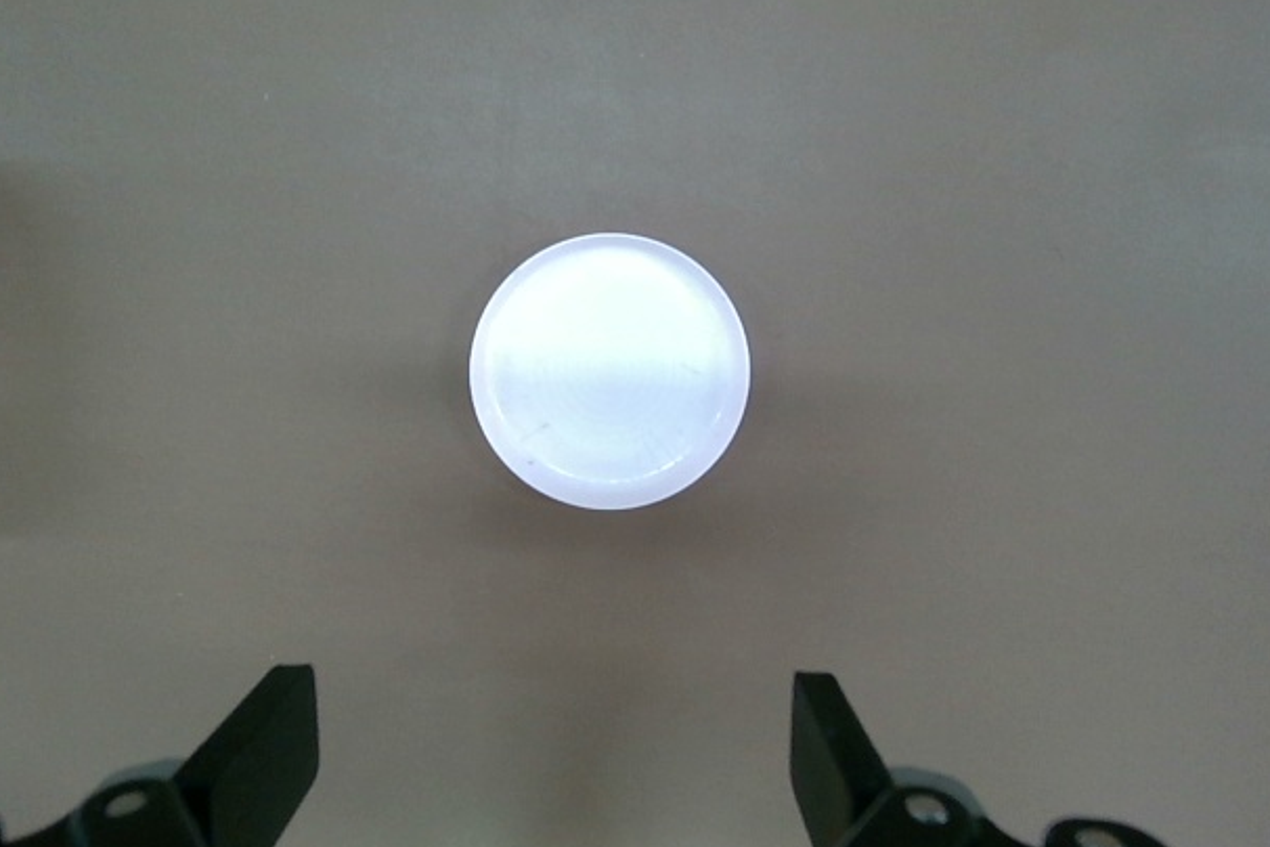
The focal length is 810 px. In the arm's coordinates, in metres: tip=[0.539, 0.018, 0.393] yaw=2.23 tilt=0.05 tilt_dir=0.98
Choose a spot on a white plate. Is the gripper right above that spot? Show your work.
White plate: pixel (606, 355)
Where the gripper would land: (583, 388)
Error right in the image ≈ 0.016 m
Error up in the image ≈ 0.023 m
Image right, in the arm's axes = (cos(yaw), sin(yaw)) = (cos(2.23), sin(2.23)) = (-0.612, 0.790)
Image up, in the arm's axes = (-sin(yaw), cos(yaw)) = (-0.790, -0.612)
Move = error right * image right + error up * image up = 0.016 * (-0.612, 0.790) + 0.023 * (-0.790, -0.612) = (-0.028, -0.001) m
Goal = tip + move = (0.539, 0.018) + (-0.028, -0.001) = (0.511, 0.017) m
Length of the move = sqrt((-0.028)^2 + (-0.001)^2) = 0.028 m
Lined up (within 0.02 m)? 0.028 >= 0.02, so no
